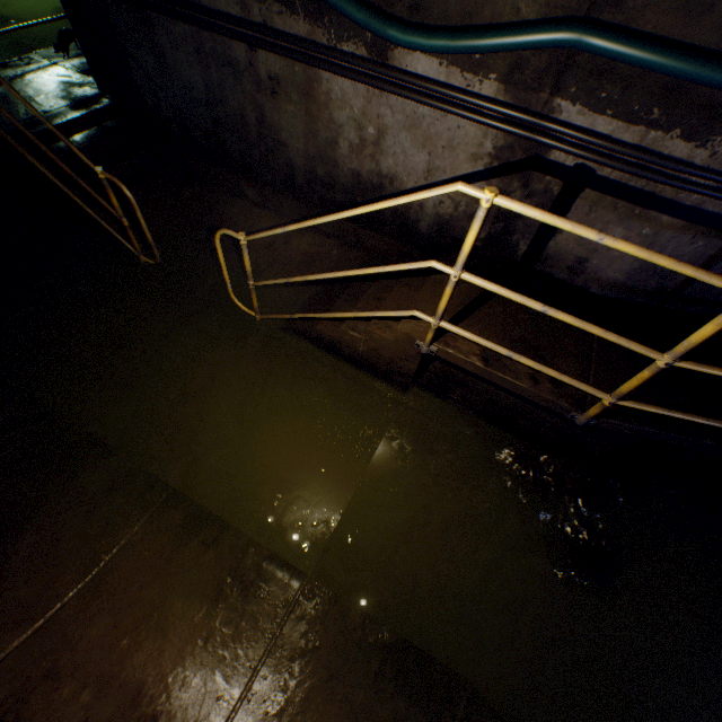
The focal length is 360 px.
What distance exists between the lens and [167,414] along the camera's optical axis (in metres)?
3.30

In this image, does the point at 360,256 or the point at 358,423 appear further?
the point at 360,256

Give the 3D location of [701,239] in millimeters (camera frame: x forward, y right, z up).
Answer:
(2771, 2611, 931)

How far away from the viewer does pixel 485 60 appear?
252cm

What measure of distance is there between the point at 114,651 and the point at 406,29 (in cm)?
442

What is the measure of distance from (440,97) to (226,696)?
4.34 metres

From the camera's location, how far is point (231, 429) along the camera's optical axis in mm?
3283

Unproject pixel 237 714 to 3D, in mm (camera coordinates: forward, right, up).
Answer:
(2088, -714, -2045)

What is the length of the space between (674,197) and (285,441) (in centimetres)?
354

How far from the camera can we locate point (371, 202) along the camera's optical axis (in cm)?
380

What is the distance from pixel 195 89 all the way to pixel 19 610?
15.4 ft

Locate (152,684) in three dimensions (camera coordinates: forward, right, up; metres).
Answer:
(2.09, -1.20, -1.87)

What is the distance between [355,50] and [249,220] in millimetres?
2132

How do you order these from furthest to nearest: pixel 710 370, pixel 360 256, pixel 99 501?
pixel 360 256 > pixel 99 501 > pixel 710 370

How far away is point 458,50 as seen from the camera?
244 centimetres

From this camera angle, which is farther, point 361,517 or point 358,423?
point 358,423

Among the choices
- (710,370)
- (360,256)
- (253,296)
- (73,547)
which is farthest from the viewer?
(360,256)

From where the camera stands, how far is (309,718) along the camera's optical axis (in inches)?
84.5

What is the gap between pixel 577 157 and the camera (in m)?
2.60

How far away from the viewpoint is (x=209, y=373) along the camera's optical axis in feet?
11.7

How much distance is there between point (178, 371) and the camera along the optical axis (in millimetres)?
3555

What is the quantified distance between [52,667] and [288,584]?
133 centimetres

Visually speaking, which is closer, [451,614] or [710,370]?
[710,370]
